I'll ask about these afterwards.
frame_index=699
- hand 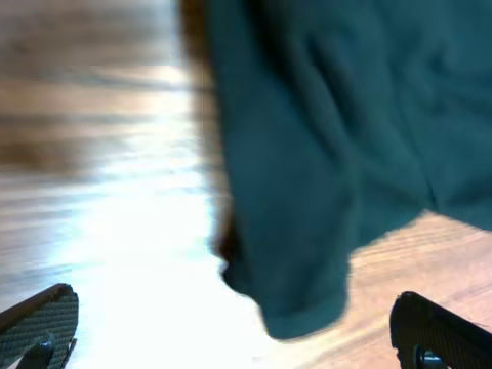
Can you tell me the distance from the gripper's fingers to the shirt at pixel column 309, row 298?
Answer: 2.3 inches
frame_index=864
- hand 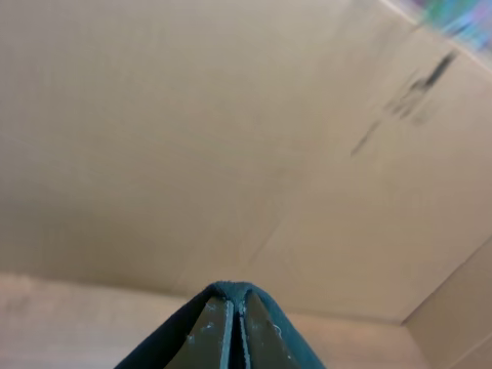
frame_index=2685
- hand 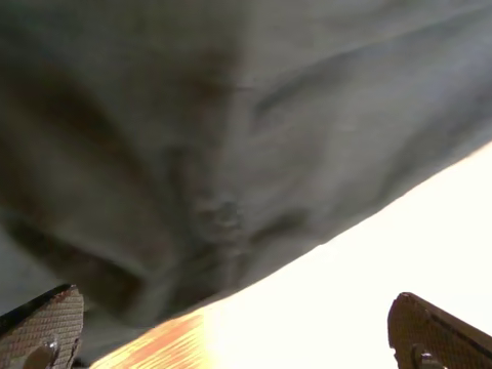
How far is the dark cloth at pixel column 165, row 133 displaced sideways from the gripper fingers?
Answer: left: 1.3 inches
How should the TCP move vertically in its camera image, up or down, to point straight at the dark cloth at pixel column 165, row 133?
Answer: up
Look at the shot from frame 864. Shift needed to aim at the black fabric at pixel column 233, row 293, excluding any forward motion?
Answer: right: 0.0 inches; up: 0.4 inches
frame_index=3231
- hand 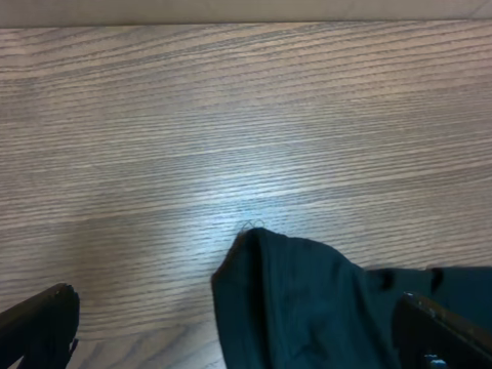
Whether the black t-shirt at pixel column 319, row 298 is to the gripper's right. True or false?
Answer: true
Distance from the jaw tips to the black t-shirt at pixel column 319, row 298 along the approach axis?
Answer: 4.4 inches
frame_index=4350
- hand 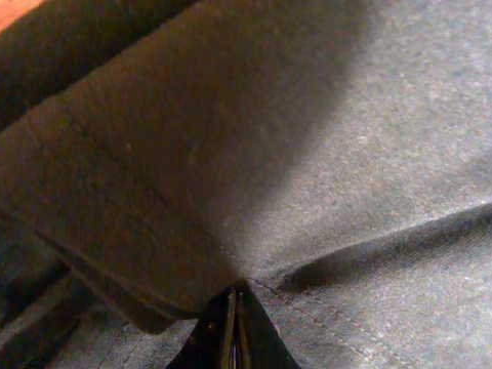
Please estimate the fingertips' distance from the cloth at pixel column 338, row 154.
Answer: 2.0 inches
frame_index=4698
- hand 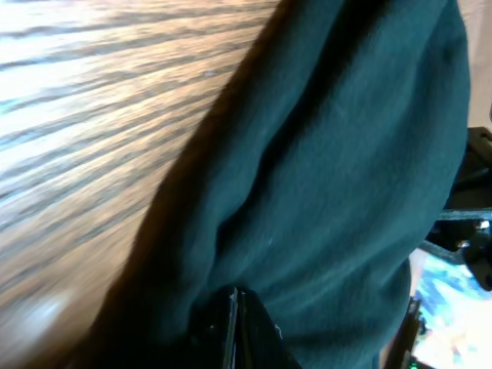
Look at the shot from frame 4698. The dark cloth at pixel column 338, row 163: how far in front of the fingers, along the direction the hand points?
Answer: 1.5 inches
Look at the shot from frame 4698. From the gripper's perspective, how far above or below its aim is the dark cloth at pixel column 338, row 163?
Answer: up: 1.1 inches
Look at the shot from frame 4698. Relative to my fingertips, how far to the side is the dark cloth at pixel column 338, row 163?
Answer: right: 1.4 inches
